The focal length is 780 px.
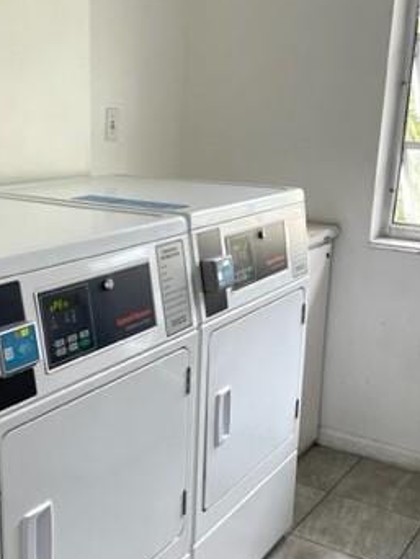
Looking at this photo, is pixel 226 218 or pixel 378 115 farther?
pixel 378 115

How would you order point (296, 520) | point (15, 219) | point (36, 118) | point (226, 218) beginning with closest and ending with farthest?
point (15, 219) → point (226, 218) → point (36, 118) → point (296, 520)

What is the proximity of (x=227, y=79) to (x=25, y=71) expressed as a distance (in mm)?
1245

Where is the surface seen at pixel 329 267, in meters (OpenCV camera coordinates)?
(0.48, -0.05, 3.21)

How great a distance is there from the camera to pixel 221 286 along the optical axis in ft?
6.07

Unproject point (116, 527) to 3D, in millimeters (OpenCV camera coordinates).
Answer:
(-198, 528, 1625)

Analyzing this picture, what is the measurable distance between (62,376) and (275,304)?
0.98 metres

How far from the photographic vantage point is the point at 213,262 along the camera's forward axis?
5.99ft

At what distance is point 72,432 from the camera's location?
4.69 ft

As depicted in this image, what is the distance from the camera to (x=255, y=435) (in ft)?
7.36

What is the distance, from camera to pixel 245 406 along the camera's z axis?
2148 millimetres

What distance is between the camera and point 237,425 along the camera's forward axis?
2118 mm

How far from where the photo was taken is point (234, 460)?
2.13 meters

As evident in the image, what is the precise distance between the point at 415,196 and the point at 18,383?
2.26m

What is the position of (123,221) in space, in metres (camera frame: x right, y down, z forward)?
(-0.19, -0.12, 1.67)

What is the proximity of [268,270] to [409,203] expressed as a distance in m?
1.23

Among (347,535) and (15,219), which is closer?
(15,219)

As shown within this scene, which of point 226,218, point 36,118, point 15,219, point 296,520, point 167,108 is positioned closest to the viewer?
point 15,219

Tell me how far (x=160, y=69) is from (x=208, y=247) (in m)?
1.60

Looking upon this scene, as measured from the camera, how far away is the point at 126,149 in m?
3.07

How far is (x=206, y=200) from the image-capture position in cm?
206

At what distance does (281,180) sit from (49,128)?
1204mm

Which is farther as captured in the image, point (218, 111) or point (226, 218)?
point (218, 111)
